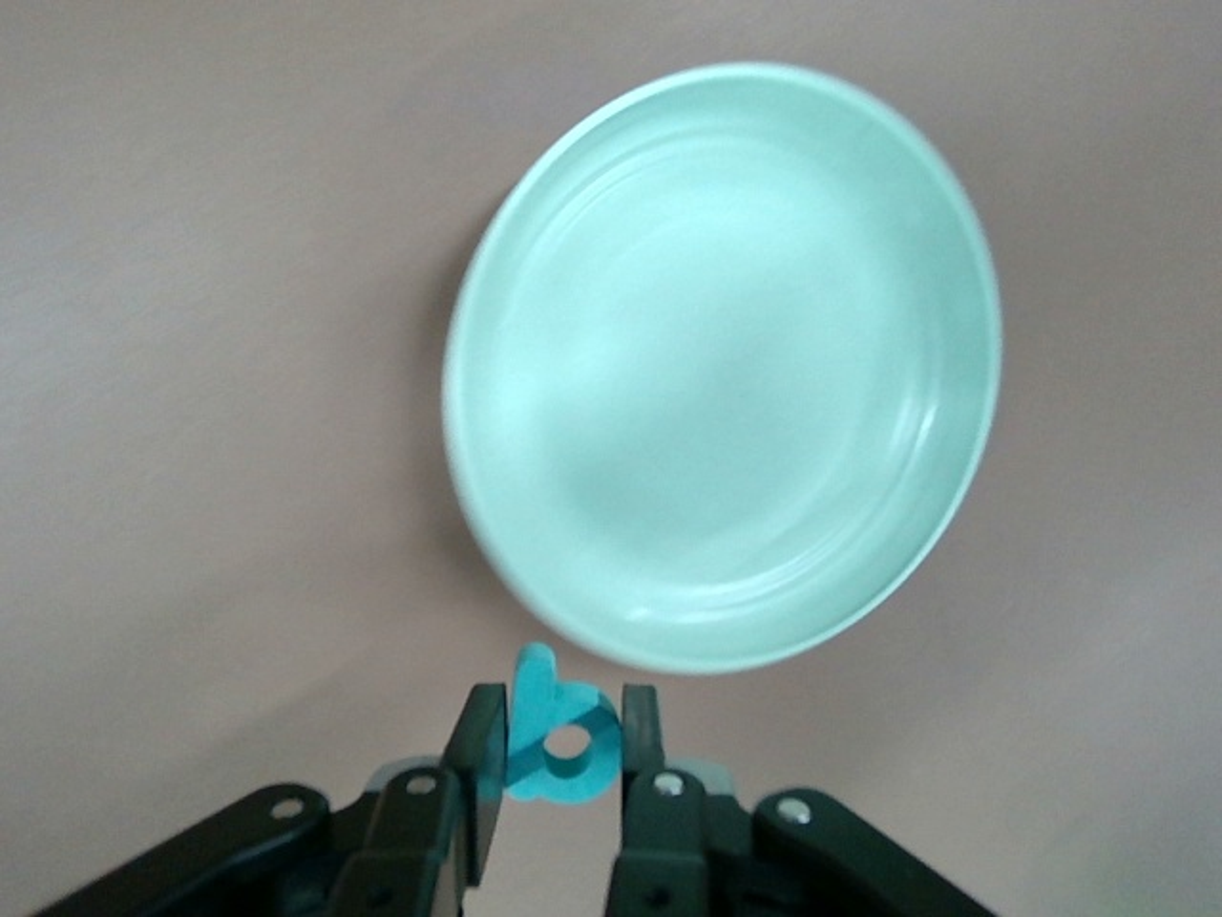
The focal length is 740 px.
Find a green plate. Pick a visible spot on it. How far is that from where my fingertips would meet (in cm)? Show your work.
Where the fingertips would meet: at (567, 730), depth ≈ 16.4 cm
Green plate: at (722, 352), depth ≈ 26.1 cm
Ahead = object depth − fingertip depth = 26.1 − 16.4 = 9.7 cm
Right of the fingertips ≈ 4.8 cm
Down from the fingertips ≈ -9.8 cm
Distance = √(ahead² + right² + down²) = √(9.7² + 4.8² + (-9.8)²) = 14.6 cm
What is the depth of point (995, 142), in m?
0.279
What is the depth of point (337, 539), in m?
0.242
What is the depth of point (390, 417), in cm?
23.8
